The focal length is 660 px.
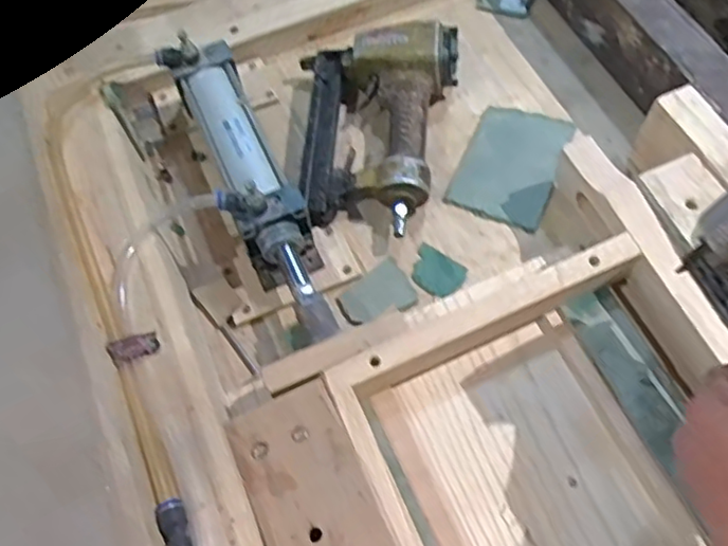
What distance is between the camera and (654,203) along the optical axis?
1.755 ft

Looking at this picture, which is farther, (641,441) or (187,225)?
(187,225)

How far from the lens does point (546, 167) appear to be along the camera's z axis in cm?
63.7

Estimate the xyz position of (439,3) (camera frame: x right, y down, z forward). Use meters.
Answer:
(0.087, -0.310, 0.756)

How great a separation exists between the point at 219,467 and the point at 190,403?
0.166ft

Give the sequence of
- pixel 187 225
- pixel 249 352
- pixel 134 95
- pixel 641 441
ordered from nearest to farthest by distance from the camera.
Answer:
pixel 641 441
pixel 249 352
pixel 187 225
pixel 134 95

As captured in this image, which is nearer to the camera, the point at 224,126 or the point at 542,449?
the point at 542,449

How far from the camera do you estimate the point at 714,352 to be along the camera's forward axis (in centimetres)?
48.4

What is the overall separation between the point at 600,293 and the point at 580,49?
29.8 centimetres

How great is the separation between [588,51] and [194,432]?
55.2 cm

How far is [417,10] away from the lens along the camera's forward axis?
753 mm

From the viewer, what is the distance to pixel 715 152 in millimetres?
548

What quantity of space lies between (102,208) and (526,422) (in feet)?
1.268

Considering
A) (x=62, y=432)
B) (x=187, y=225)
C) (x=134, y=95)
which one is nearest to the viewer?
(x=62, y=432)

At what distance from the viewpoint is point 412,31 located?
0.653 m

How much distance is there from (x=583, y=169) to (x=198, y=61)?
36.8cm

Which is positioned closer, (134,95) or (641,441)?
(641,441)

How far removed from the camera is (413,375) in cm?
53.6

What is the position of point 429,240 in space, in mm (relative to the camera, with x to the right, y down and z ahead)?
(61, -30, 618)

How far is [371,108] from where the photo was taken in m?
0.680

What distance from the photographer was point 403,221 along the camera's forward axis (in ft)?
1.976

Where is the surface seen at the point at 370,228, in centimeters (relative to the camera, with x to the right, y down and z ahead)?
(0.7, -4.3, 62.3)

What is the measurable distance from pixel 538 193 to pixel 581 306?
0.433 ft
